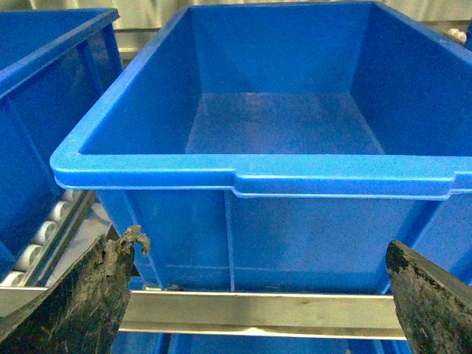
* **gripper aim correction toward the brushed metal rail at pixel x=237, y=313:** Left: 7mm and down: 183mm.
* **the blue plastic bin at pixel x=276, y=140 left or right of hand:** Right.
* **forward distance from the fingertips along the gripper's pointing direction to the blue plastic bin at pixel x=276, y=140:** 404mm.
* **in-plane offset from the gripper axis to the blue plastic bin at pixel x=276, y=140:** Right: 61mm and down: 127mm.
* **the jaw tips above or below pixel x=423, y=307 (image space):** Above.
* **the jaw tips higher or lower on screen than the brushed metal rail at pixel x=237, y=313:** Higher.
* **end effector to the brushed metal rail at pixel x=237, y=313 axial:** 104mm.
